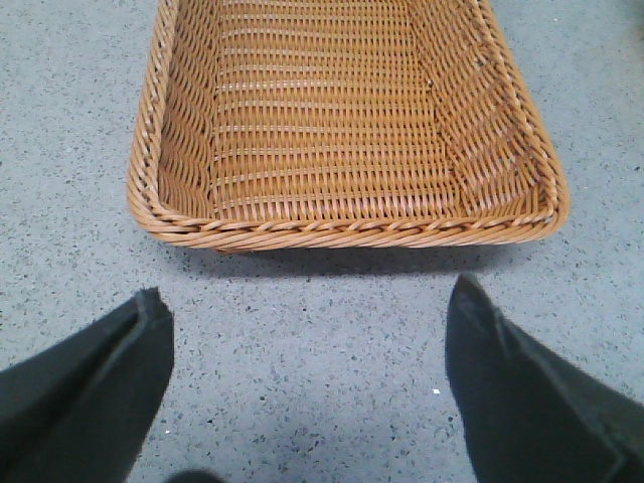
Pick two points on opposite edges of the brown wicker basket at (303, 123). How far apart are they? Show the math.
Actual size ≈ 23.9 cm
Opposite edges: (136, 125), (541, 125)
Size in pixels = 541 - 136 = 405 px
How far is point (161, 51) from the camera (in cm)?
31.4
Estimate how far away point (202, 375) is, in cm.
27.0
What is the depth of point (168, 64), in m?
0.307
